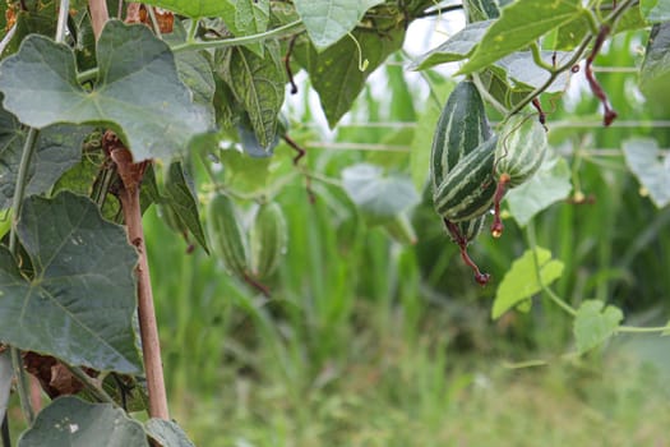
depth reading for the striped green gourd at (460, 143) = 26.6 inches
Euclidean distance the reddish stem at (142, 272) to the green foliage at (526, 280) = 16.9 inches
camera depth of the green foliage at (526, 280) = 39.5 inches
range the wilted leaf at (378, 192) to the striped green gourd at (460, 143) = 20.2 inches
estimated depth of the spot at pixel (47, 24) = 27.4 inches
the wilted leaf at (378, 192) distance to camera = 46.8 inches
